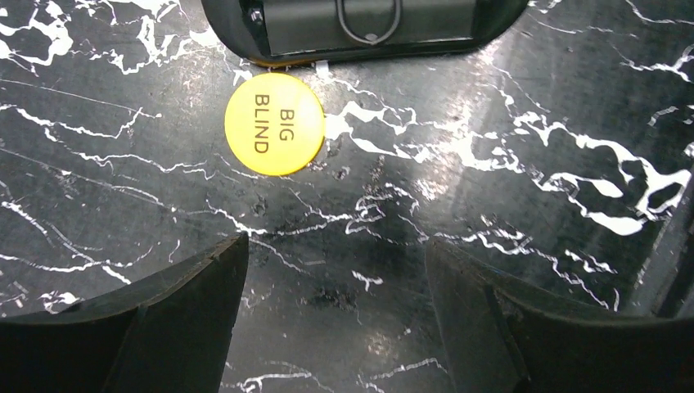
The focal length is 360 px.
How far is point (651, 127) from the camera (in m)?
0.168
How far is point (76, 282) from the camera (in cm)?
19.0
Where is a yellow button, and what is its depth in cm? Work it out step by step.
Pixel: (273, 118)
Edge pixels: (274, 73), (274, 175)
Span in the image = 175 - 73 = 102 px
Physical span ≈ 4.8 cm
Distance = focal length × physical span / span in the image = 360 × 4.8 / 102 = 16.9 cm
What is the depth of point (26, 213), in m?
0.186
